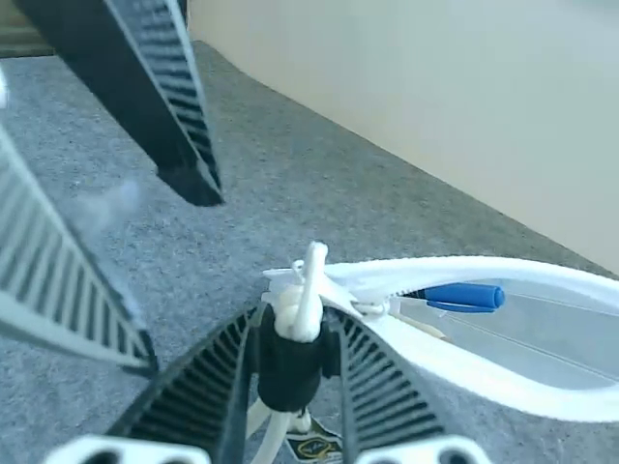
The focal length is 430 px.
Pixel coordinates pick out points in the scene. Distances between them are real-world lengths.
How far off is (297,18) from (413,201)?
284 millimetres

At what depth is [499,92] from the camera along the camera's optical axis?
1.385 feet

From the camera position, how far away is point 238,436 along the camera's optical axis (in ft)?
0.296

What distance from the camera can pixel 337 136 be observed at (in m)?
0.511

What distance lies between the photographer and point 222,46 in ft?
2.075

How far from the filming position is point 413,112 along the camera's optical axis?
1.575 feet

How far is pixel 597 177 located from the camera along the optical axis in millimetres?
399

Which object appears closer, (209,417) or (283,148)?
(209,417)

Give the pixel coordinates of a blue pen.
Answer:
(462, 296)

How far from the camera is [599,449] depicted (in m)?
0.266

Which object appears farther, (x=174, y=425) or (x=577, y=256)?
(x=577, y=256)

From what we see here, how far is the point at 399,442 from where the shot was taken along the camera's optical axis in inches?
3.09

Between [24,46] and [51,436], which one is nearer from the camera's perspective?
[51,436]

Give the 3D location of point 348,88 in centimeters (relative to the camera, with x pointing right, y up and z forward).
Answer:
(3.2, 17.2, 52.1)

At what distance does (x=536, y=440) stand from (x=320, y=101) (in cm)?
42.9

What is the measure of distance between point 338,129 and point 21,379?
0.405 metres

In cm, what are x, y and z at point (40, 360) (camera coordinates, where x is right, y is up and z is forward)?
(-15.2, -6.9, 23.6)

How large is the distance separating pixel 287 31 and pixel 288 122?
0.130 meters
